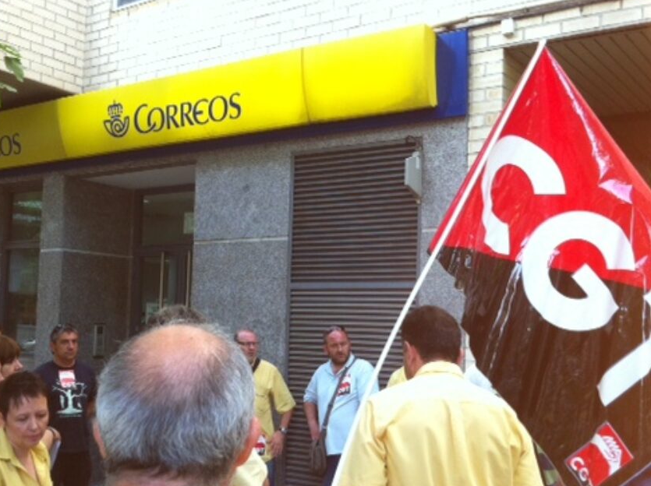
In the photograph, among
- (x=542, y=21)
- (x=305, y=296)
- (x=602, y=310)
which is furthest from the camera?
(x=305, y=296)

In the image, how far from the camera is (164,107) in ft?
25.2

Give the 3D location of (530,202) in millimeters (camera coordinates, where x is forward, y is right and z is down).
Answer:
(2906, 715, -140)

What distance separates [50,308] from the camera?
8.75 meters

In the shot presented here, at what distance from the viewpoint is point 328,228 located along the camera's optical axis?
6.99m

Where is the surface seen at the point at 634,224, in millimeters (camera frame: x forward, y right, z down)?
(2787, 1032, -61)

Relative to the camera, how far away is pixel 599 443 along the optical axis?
8.88ft

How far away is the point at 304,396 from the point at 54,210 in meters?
3.74

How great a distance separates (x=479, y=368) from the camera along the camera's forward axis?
9.52 feet

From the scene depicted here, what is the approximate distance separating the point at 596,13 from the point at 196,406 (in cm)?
514

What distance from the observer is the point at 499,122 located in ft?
9.70

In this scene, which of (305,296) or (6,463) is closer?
(6,463)

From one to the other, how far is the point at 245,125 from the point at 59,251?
2.92 m

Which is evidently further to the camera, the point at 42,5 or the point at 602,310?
the point at 42,5

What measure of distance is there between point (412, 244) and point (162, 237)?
12.7ft

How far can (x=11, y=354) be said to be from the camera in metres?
4.63

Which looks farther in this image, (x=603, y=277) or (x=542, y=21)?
(x=542, y=21)

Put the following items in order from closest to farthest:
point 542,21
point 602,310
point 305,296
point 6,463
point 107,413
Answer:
point 107,413, point 602,310, point 6,463, point 542,21, point 305,296

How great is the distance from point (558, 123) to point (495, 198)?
339 millimetres

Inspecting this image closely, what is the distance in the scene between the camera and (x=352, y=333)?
680cm

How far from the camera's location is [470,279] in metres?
2.93

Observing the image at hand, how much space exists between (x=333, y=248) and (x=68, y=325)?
2303 millimetres

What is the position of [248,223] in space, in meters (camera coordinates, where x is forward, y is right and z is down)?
(7.37, -0.68, -0.17)
